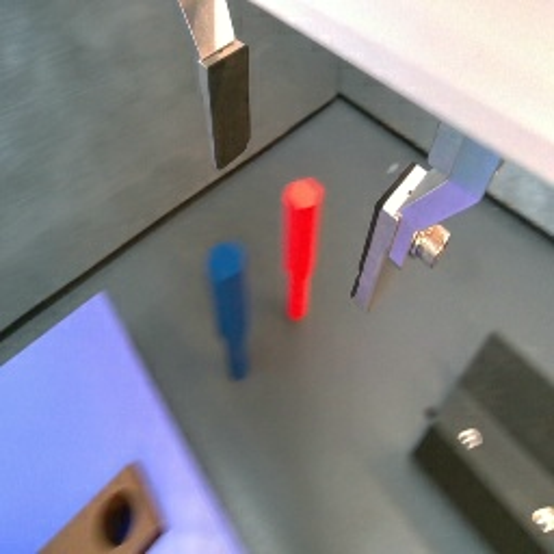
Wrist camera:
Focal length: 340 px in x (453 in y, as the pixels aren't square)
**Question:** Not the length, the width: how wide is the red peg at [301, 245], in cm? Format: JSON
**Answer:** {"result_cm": 2.3}

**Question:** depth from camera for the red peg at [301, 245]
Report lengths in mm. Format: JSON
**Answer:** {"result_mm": 234}

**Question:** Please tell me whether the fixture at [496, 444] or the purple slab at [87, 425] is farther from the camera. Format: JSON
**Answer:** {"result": "fixture"}

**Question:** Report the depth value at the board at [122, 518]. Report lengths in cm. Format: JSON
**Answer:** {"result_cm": 18.4}

